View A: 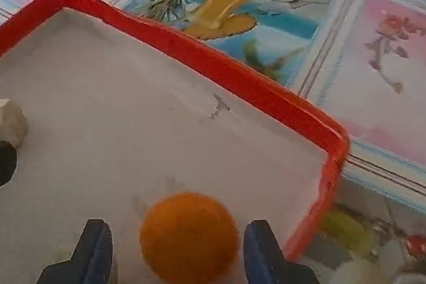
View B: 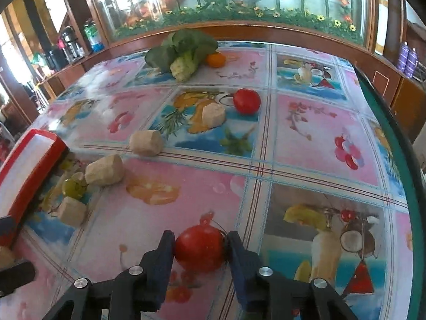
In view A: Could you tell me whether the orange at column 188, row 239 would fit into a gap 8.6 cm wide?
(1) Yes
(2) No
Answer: 1
